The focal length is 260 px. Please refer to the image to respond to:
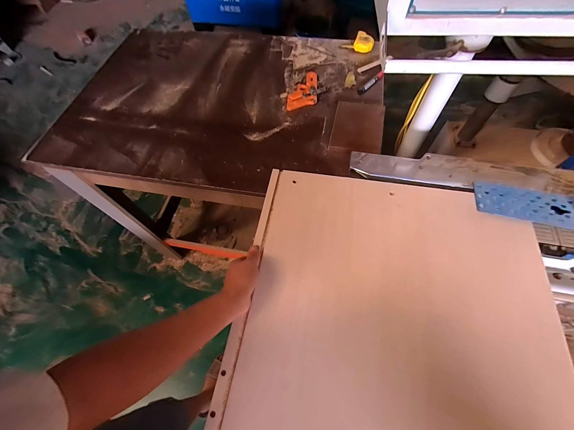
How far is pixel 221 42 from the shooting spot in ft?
3.256

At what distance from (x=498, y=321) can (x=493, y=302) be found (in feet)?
0.108

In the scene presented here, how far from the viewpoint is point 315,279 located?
53.9cm

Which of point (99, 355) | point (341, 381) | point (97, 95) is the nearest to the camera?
point (99, 355)

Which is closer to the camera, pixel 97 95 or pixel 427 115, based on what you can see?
pixel 427 115

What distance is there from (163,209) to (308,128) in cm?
96.7

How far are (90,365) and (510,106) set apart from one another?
2.910 metres

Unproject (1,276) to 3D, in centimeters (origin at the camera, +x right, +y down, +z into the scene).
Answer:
(-181.2, 39.1, 165.0)

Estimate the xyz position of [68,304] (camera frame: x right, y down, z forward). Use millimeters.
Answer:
(-1245, 511, 1478)

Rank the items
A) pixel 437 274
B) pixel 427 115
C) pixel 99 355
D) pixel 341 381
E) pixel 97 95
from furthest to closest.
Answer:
pixel 97 95 > pixel 427 115 > pixel 437 274 > pixel 341 381 > pixel 99 355

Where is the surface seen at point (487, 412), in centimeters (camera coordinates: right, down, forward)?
(31.8, 31.4, 41.2)

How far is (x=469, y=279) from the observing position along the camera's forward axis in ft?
1.672

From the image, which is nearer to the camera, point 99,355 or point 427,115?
point 99,355

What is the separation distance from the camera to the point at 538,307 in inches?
18.64

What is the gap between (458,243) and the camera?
54.9cm

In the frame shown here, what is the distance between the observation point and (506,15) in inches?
18.81

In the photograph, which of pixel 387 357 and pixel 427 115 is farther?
pixel 427 115

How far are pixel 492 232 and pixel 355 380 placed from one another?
417 millimetres

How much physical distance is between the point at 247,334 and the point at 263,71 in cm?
84.2

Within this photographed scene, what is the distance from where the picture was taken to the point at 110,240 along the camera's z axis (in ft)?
5.021

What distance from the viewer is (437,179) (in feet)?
2.081

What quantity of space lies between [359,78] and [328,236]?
60.7cm

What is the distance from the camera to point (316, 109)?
81.0 centimetres
